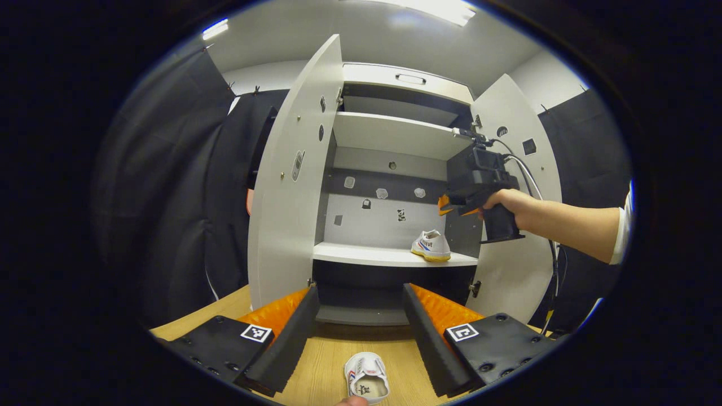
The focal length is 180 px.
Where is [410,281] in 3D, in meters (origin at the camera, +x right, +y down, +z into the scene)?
(0.217, 0.365, 0.694)

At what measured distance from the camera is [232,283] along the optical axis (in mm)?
788

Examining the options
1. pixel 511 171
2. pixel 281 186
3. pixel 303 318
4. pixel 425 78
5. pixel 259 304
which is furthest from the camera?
pixel 425 78

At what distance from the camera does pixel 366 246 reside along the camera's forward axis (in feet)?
2.275

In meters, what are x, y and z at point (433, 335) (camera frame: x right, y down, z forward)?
(0.039, 0.078, 0.067)

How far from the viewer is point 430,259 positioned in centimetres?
41.5

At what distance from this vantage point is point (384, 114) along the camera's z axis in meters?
0.687

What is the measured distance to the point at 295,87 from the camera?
0.192 m

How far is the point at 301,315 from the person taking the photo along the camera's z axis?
0.318 ft

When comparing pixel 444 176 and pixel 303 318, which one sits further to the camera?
pixel 444 176

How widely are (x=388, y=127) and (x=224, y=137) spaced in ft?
3.102

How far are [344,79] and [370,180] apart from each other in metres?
0.470

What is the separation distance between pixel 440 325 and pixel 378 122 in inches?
22.83

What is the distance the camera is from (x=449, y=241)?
2.150ft

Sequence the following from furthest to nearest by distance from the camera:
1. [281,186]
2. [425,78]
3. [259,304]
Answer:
[425,78], [281,186], [259,304]

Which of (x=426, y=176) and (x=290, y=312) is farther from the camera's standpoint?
(x=426, y=176)

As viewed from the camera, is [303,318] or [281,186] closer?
[303,318]

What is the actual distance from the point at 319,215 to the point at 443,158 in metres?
0.584

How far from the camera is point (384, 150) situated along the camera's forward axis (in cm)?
72.2

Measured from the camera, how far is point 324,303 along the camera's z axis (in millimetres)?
509

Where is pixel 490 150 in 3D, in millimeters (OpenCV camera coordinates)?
(380, -186, 404)

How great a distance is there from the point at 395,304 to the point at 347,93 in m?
0.899

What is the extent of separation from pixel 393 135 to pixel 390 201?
293mm
